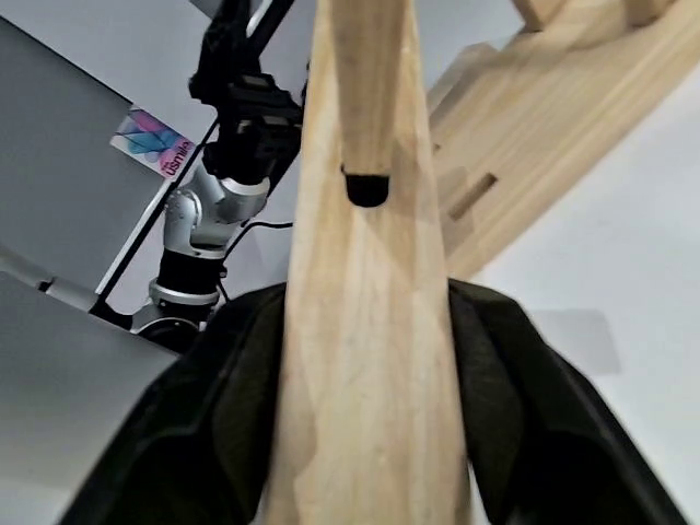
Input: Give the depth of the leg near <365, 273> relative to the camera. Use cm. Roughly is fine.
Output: Around 8cm.
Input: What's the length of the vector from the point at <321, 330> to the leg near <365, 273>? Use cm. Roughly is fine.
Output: Around 2cm.
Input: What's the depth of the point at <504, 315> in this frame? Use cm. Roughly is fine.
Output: Around 7cm.
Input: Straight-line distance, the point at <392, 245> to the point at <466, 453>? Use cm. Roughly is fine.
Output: Around 5cm.
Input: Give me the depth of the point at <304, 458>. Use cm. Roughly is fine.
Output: Around 7cm.
